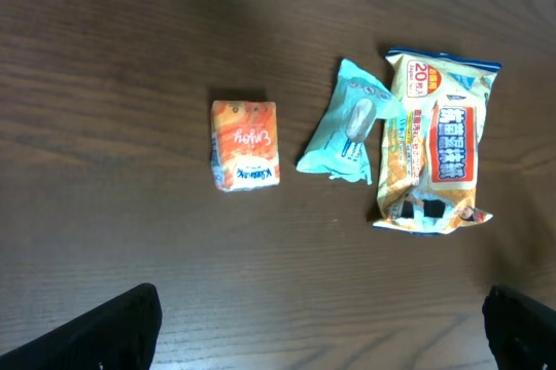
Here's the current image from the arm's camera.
sideways alignment to the teal packet - right 42mm
the snack bag located at (442, 82) distance from fingertips - 306mm
the teal packet forward offset from the jaw tips along the approach axis - 248mm
